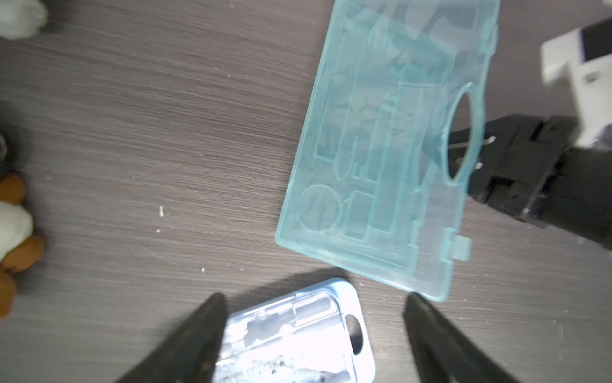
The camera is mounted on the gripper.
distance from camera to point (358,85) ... 23.9 centimeters
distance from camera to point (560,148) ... 13.4 centimeters
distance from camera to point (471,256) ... 25.1 centimeters
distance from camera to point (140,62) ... 20.4 centimeters
